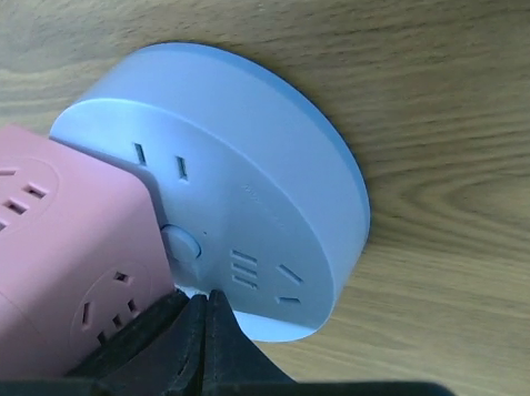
If something struck the pink cube at pixel (12,253) on its left as seen in the photo, would the pink cube at pixel (12,253) move toward the edge or the middle of the frame?
[A] the middle
[B] the edge
Answer: [A] the middle
Which has fewer pixel columns between it and the image's left edge: the pink cube at pixel (12,253) or the socket?
[A] the socket
[B] the pink cube
Answer: [B] the pink cube
